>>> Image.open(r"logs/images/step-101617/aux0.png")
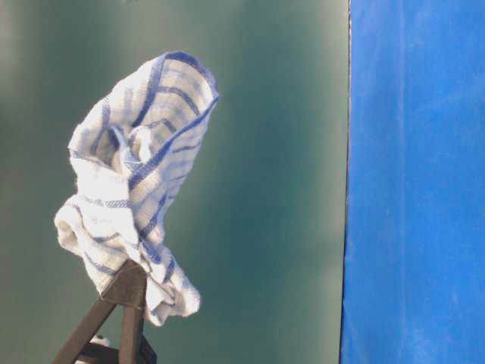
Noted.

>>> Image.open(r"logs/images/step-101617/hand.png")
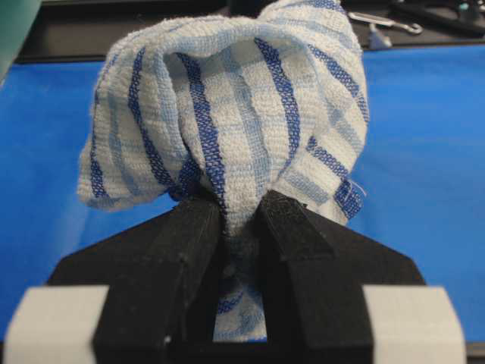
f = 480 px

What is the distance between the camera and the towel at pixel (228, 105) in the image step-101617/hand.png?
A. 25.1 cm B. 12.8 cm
B.

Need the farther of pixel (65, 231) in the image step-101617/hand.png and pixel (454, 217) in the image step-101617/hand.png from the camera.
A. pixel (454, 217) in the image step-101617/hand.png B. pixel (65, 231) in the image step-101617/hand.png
A.

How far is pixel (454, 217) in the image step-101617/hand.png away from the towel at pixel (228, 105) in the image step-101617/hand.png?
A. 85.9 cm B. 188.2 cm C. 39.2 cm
C.

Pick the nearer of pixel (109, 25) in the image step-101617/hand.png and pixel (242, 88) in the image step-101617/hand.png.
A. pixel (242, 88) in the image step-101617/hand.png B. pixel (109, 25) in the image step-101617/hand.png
A.

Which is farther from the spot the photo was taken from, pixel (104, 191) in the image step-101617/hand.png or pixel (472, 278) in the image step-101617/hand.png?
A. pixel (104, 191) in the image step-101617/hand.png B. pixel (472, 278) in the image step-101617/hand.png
A.

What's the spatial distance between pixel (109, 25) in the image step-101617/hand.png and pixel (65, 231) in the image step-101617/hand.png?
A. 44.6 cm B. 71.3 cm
B.

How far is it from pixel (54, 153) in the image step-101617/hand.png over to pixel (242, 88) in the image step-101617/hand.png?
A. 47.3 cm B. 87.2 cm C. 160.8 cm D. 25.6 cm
A.

